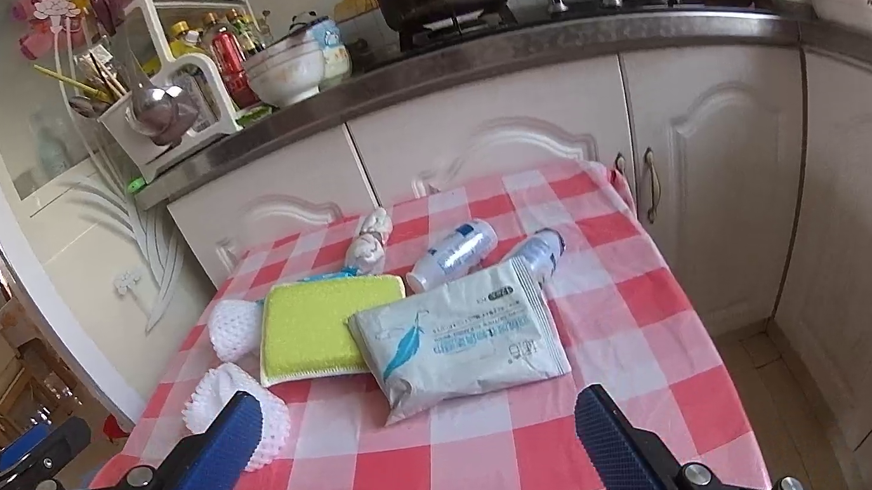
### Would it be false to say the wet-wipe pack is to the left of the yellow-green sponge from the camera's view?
yes

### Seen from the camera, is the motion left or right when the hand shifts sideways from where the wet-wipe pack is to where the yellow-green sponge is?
left

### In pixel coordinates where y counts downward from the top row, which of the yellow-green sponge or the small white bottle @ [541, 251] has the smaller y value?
the small white bottle

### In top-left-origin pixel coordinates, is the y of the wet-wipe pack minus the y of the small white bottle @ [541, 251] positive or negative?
positive

